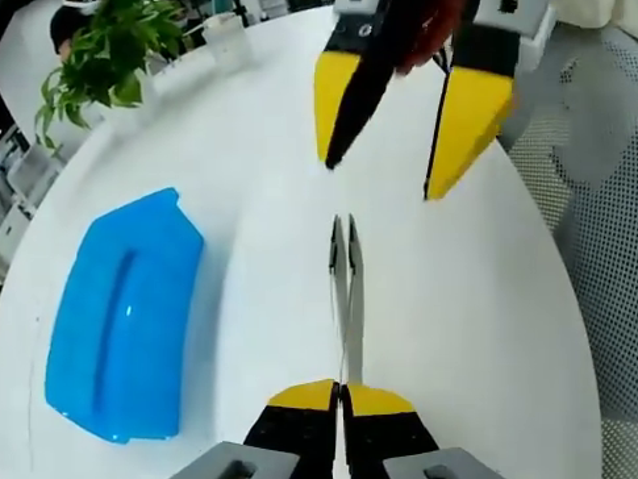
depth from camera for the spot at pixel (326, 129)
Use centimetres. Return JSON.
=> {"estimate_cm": 10.1}
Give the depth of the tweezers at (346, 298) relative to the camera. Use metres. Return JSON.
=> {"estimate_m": 0.158}
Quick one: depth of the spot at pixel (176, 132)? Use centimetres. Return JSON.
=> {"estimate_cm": 38.0}
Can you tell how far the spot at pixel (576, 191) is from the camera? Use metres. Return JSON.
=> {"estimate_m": 0.144}
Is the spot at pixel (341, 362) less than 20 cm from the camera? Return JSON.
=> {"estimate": true}
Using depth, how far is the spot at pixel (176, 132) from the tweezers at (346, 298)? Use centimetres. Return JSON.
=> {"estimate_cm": 38.9}
